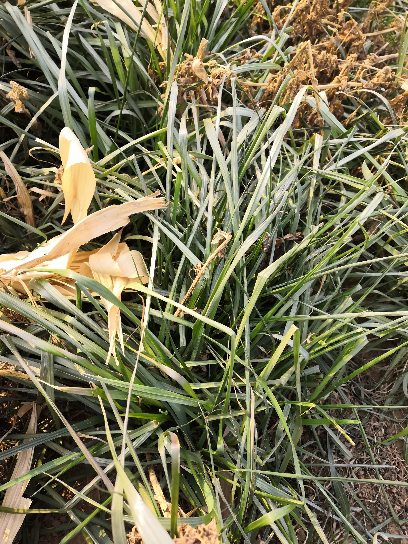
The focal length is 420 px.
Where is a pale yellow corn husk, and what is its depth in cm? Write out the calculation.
Position in the image: (115, 280)
Edge pixels: (116, 364), (117, 233)
Apparent size = √((117 - 116)² + (364 - 233)²) = 131 px
Physical size ≈ 13.0 cm
Distance from the camera = focal length × physical size / apparent size = 420 × 13.0 / 131 = 41.7 cm
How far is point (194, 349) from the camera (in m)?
0.418
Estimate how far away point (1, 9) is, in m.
0.499
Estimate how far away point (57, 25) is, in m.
0.535
